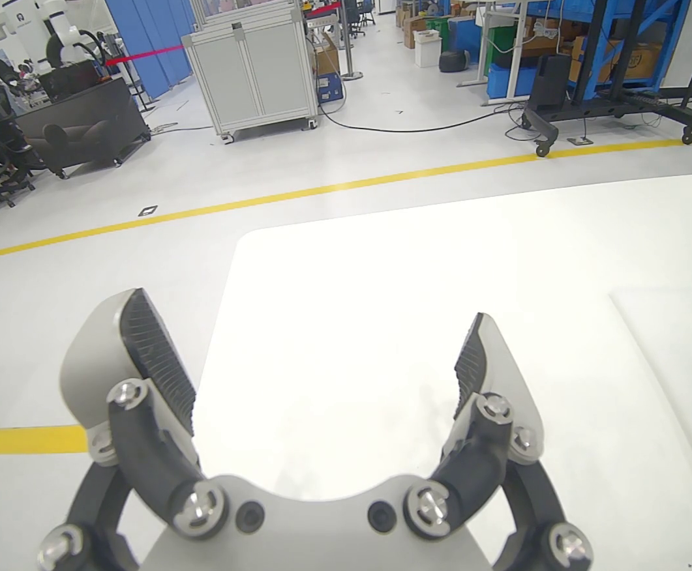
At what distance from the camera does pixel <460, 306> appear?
33.2 centimetres.
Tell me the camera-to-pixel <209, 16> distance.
241.7 centimetres.
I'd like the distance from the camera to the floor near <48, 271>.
182.7 centimetres.
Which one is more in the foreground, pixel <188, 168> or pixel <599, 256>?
Pixel <599, 256>.
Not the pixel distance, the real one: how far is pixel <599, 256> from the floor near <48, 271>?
265.6 centimetres.
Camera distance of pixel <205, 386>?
29.2 centimetres.
